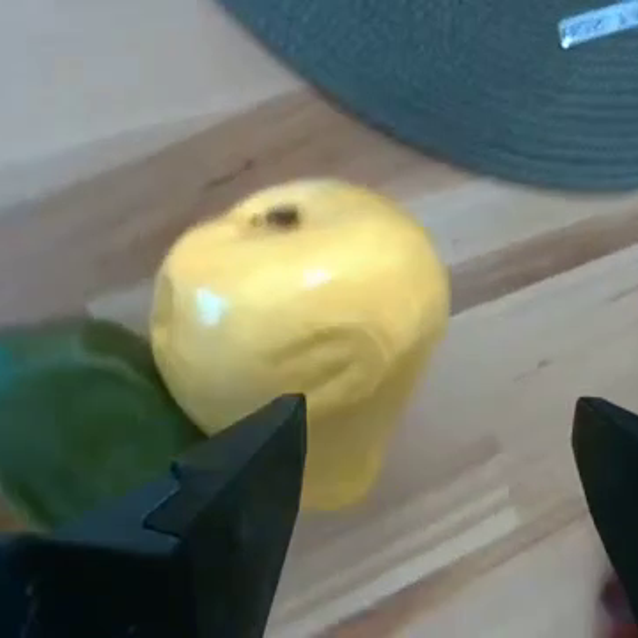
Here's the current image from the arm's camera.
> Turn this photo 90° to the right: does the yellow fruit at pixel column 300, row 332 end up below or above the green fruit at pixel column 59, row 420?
below
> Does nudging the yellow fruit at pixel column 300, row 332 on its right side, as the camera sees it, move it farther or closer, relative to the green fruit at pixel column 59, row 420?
closer
